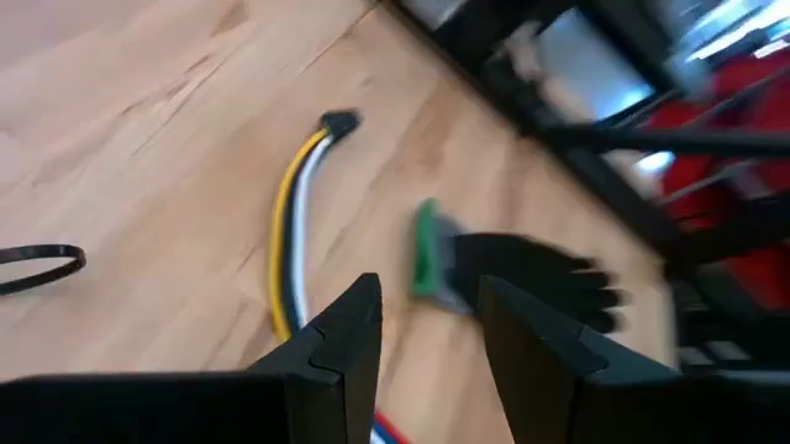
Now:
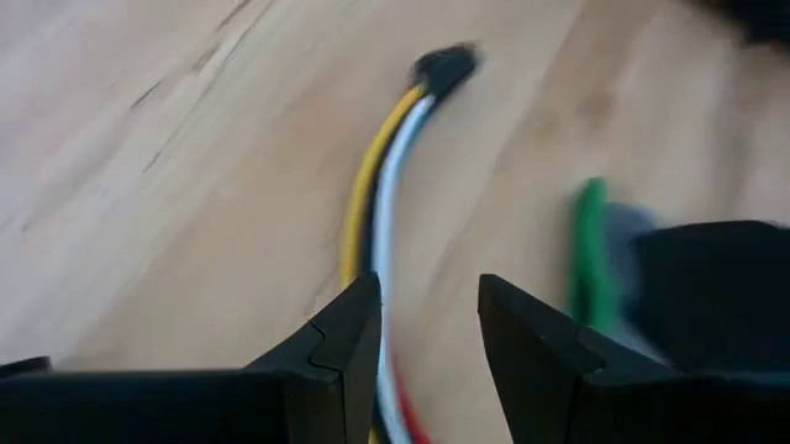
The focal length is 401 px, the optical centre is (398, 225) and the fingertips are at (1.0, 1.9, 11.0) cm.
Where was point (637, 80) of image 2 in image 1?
[456, 149]
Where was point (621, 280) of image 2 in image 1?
[443, 260]
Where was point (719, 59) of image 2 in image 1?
[504, 142]
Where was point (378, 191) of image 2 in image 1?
[295, 192]
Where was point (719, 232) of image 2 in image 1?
[505, 240]
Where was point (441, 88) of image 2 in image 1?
[337, 133]
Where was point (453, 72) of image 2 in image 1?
[345, 124]
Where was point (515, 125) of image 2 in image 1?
[382, 163]
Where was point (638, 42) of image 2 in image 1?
[457, 126]
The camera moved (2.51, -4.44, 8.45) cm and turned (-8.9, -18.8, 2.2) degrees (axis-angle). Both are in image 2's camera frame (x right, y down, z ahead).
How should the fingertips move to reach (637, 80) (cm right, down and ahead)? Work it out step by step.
In image 1: (456, 149)
Lens distortion: small
With the camera's turn undone = (456, 149) rotated by (8.9, 18.8, -2.2) degrees = (604, 63)
Disparity in x = 604 - 637 = -33 px
Pixels from centre = 604 - 398 = 206 px
Depth = (focal length * move right - pixels from centre * move ahead) / disparity = (401 * 2.51 - 206 * 8.45) / (-33) = (1006.51 - 1740.7) / (-33) = -734.19 / (-33) = 22.2 cm
Right of the camera ~ 13.4 cm
Down from the camera ~ -8.1 cm
From the fingertips = (right, down, depth) - fingertips = (13.4, -8.1, 22.2) - (1.0, 1.9, 11.0) = (12.4, -10.0, 11.2) cm
Would closing now pinch that exact spot? no
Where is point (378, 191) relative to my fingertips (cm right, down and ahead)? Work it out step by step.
In image 1: (295, 192)
Lens distortion: small
With the camera's turn undone = (295, 192) rotated by (8.9, 18.8, -2.2) degrees = (426, 131)
Disparity in y = 131 - 191 = -60 px
Pixels from centre = 131 - 225 = -94 px
Depth = (focal length * move down - pixels from centre * move ahead) / disparity = (401 * (-4.44) - (-94) * 8.45) / (-60) = (-1780.44 - (-794.3)) / (-60) = -986.14 / (-60) = 16.4 cm
Right of the camera = (x - centre x) * depth / focal length = (378 - 398) * 16.4 / 401 = -0.8 cm
Down from the camera = (y - centre y) * depth / focal length = (191 - 225) * 16.4 / 401 = -1.4 cm
From the fingertips = (right, down, depth) - fingertips = (-0.8, -1.4, 16.4) - (1.0, 1.9, 11.0) = (-1.8, -3.3, 5.4) cm
Would closing now pinch that exact spot? no
